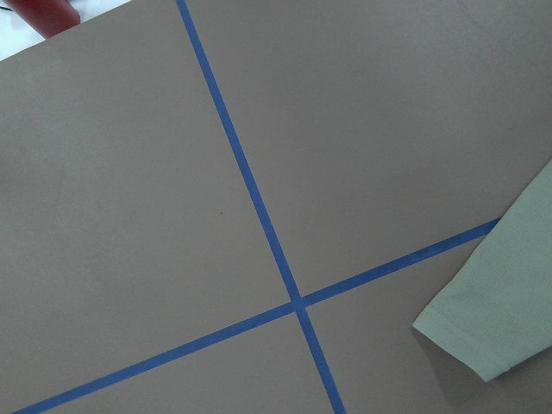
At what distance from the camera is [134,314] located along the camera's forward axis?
0.398 m

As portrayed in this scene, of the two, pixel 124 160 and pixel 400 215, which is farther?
pixel 124 160

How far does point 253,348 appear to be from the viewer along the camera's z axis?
37.8 cm

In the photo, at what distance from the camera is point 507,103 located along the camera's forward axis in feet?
1.292

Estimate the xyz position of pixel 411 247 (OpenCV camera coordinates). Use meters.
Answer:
(0.128, 0.036, 0.378)

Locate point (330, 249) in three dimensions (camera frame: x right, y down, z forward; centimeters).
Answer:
(5.2, 3.9, 38.7)

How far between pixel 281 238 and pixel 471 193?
0.610ft

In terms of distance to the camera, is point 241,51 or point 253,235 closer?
point 253,235

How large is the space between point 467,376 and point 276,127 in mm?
296

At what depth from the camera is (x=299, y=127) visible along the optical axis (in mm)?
416

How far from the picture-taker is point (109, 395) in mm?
386

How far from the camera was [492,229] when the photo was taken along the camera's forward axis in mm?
371

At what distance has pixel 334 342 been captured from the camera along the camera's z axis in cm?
37.0

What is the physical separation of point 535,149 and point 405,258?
162 mm

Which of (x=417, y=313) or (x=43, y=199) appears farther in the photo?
(x=43, y=199)

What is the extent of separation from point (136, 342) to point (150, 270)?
71 mm

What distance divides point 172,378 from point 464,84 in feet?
1.335

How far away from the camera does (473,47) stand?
41.0cm

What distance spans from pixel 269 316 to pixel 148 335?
0.396 ft

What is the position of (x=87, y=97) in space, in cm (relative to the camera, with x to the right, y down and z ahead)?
(-21.4, -12.8, 45.5)

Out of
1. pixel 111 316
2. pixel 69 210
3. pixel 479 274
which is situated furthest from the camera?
pixel 69 210

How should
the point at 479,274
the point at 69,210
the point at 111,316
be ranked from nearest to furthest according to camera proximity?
the point at 479,274 < the point at 111,316 < the point at 69,210

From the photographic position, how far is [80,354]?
1.303ft
